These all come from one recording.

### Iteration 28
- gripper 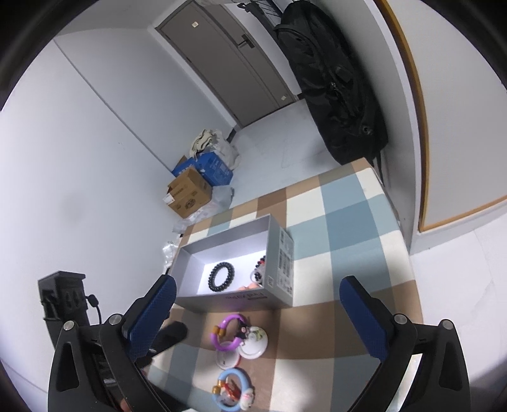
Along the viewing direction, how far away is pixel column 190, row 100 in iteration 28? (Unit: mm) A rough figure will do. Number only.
1804

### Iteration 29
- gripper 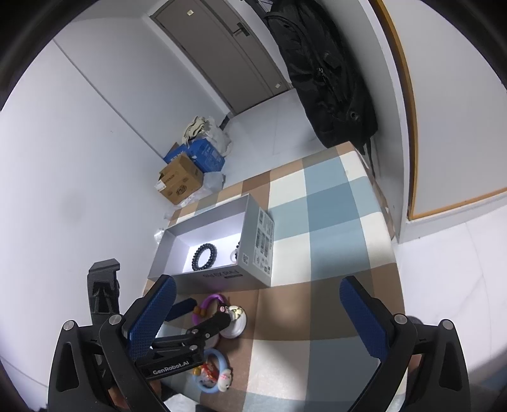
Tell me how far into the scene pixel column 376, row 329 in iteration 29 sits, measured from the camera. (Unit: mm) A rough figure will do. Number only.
61
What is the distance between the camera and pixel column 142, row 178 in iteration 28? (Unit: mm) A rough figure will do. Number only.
1146
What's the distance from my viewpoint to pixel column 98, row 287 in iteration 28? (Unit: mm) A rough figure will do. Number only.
724
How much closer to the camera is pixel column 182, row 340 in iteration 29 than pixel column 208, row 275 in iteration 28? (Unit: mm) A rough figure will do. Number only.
183
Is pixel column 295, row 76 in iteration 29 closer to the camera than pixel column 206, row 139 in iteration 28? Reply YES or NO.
YES
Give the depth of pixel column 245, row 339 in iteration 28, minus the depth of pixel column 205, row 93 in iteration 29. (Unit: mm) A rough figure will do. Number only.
-1855
